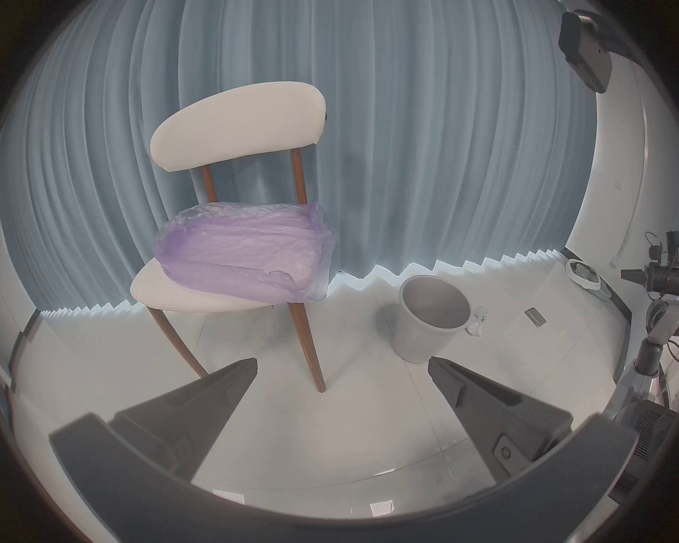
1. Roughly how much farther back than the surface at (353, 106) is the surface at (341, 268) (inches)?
My estimate is 15.1in.
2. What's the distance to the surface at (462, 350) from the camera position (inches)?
Close to 24.1in.
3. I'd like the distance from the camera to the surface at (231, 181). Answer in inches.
22.7in, roughly.
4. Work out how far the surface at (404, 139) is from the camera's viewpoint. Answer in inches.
Its depth is about 23.9in.
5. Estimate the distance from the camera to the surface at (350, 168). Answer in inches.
The depth is 25.2in.
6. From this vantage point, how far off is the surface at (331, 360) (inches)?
24.6in, roughly.
